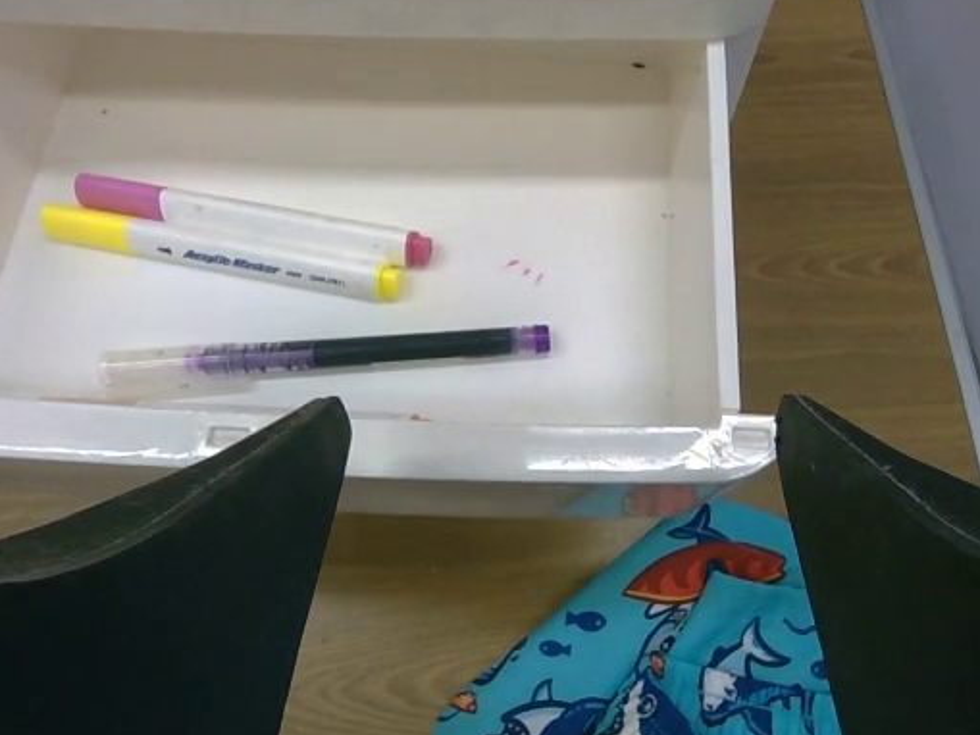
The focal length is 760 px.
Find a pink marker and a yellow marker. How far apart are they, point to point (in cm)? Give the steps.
Pink marker: pixel (110, 195), depth ≈ 25.4 cm
Yellow marker: pixel (239, 254), depth ≈ 25.1 cm
Difference in the image plane ≈ 5.0 cm
Depth difference = 25.4 − 25.1 = 0.3 cm
Total distance = √(difference in the image plane² + depth difference²) = √(5.0² + 0.3²) = 5.0 cm
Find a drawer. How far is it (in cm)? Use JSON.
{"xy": [559, 166], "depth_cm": 28.0}
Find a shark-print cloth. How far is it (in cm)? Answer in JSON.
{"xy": [680, 666], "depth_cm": 35.0}
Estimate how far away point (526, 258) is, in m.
0.265
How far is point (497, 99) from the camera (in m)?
0.288
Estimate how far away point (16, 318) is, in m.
0.245
